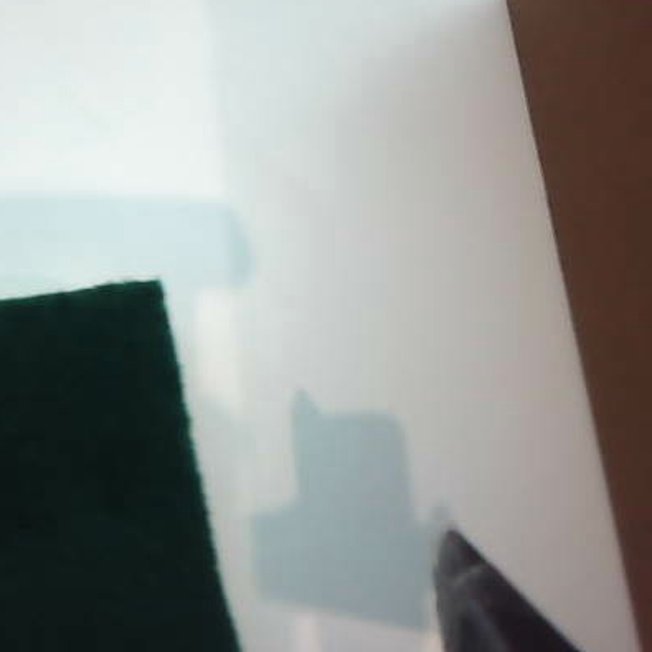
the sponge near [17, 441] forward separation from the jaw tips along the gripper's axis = 4.8 cm
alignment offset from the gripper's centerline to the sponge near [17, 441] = 3.1 cm left, 2.5 cm down
